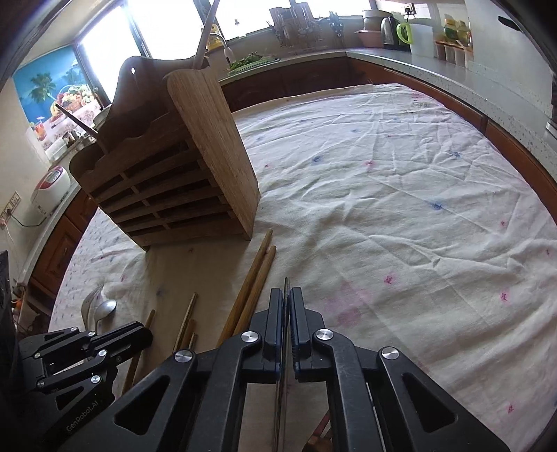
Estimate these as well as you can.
Input: Please determine how far apart the surface at 192,309 and the surface at 212,147 are. I need it in m.
Output: Roughly 0.12 metres.
Input: So how far away from us is the surface at 192,309 in this picture (m)?
Output: Roughly 0.15 metres.
Input: How far is the surface at 363,293 from me, looking through this camera (m)?
Output: Roughly 0.12 metres.
Input: How much distance lies between the surface at 363,293 and the surface at 136,331, point to point (m)?
Output: Roughly 0.17 metres.
Input: Who's closer to the camera, the surface at 393,310 or the surface at 429,207?
Output: The surface at 393,310.
Input: Tell me how far into the scene the surface at 212,147 sits, measured from the camera. I need it in m.
Output: Roughly 0.12 metres.
